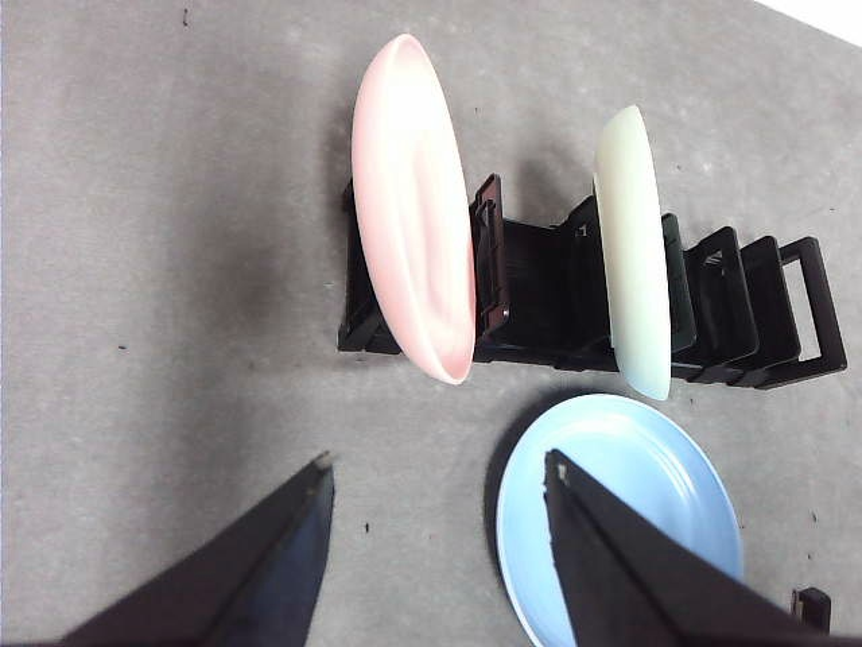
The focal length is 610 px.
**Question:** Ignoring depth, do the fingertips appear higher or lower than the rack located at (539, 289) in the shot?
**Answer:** lower

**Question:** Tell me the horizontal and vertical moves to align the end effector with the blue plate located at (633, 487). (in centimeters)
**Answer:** right 14.2 centimetres; down 20.2 centimetres

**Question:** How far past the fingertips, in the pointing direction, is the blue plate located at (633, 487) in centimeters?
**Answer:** 28.0 centimetres

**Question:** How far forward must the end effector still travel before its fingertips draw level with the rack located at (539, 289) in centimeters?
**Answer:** 34.7 centimetres

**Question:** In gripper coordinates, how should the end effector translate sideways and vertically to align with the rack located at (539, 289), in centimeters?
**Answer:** right 7.5 centimetres; down 6.9 centimetres

